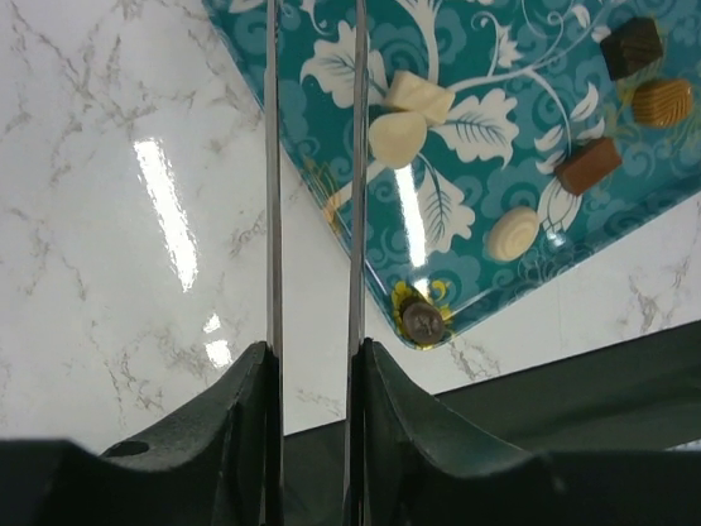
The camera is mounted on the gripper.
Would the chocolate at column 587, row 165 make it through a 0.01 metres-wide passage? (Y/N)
N
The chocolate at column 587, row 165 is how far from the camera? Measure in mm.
305 millimetres
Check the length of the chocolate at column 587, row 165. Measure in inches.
1.5 inches
